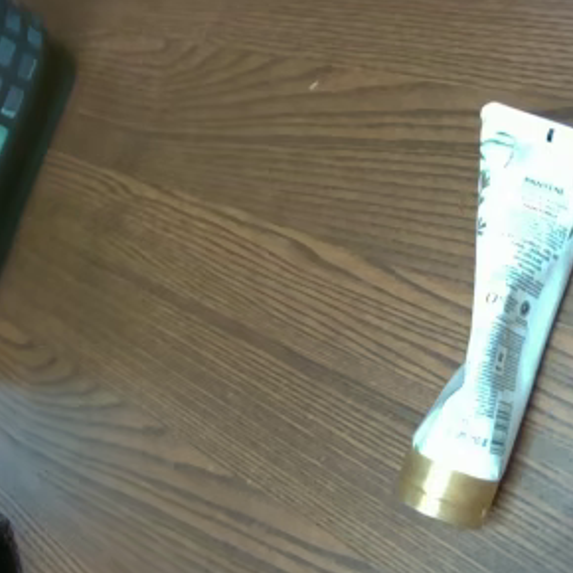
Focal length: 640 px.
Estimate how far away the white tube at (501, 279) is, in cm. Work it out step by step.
Physical span ≈ 20.4 cm
Edges: (424, 513), (554, 123)
Span in pixels = √((554 − 424)² + (513 − 123)²) = 411 px
Depth = focal length × physical span ÷ span in pixels = 640 × 20.4 ÷ 411 = 31.8 cm
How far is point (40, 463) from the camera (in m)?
0.518
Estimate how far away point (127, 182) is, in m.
0.534
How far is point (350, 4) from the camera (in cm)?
45.5
